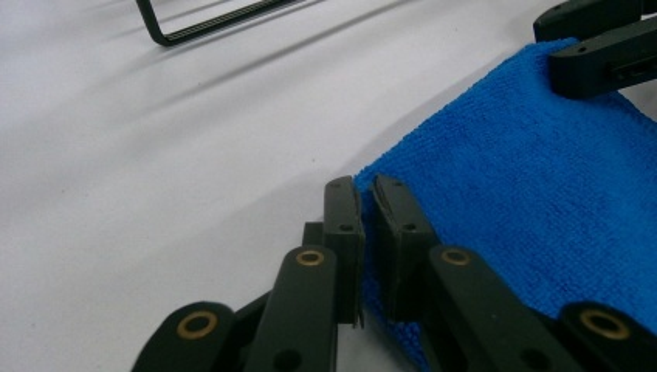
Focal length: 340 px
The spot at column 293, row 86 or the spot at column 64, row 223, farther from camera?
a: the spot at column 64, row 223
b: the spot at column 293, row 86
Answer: b
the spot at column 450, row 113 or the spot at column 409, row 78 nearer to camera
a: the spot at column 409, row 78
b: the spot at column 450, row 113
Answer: b
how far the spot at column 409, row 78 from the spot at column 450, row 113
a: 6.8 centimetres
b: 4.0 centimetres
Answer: b
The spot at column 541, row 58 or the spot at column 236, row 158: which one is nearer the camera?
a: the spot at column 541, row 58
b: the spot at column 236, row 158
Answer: b
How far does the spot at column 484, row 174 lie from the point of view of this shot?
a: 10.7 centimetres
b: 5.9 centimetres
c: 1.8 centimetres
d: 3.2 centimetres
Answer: a
